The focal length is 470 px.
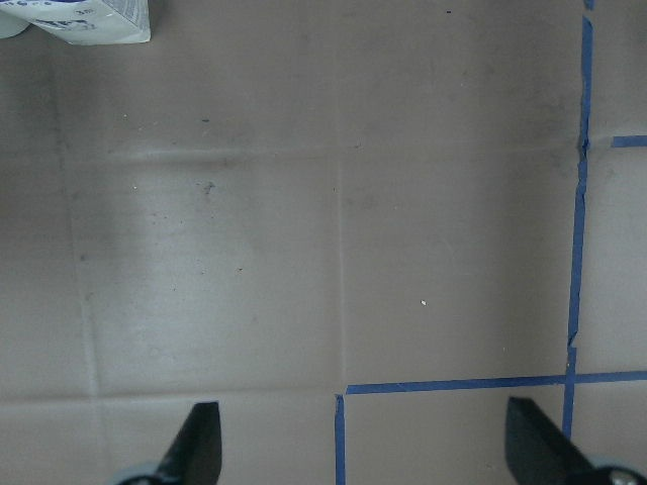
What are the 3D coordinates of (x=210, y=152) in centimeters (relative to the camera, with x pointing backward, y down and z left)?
(-43.6, -8.2, 11.1)

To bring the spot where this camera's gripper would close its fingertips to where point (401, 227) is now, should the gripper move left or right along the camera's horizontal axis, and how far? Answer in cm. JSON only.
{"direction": "right", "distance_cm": 5.9}

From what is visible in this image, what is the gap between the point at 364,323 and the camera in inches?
18.39

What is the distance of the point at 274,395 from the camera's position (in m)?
0.477

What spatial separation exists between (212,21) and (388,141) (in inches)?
7.55

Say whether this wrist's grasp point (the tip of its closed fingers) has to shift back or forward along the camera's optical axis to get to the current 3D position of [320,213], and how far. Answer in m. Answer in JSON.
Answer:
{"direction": "forward", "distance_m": 0.289}

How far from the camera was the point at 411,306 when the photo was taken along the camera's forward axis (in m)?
0.466

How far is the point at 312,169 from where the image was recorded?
1.448ft

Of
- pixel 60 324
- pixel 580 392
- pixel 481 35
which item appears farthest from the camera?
pixel 580 392

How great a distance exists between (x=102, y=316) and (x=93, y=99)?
0.206 m

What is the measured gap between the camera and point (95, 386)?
0.469 m

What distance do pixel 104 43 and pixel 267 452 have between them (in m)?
0.426

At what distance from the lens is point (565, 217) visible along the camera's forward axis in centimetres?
45.6

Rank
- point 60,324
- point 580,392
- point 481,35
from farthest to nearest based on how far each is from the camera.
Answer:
1. point 580,392
2. point 60,324
3. point 481,35

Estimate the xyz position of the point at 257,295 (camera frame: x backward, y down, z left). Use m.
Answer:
(-0.459, 0.055, 0.071)

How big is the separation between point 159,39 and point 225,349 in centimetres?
29.7

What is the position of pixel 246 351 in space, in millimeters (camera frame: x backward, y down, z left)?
(-468, 112, 84)

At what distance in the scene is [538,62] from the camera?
0.432 m

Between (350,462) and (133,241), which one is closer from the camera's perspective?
(133,241)

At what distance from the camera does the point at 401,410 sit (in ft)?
1.587

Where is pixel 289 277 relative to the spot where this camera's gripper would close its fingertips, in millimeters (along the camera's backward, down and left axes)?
(-298, -23, 50)

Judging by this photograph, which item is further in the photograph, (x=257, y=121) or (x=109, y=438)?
(x=109, y=438)

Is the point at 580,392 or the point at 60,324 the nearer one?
the point at 60,324

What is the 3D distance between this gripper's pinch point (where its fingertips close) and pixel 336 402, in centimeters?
33.8

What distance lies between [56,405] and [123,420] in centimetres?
6.9

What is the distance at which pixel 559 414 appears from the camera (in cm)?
49.1
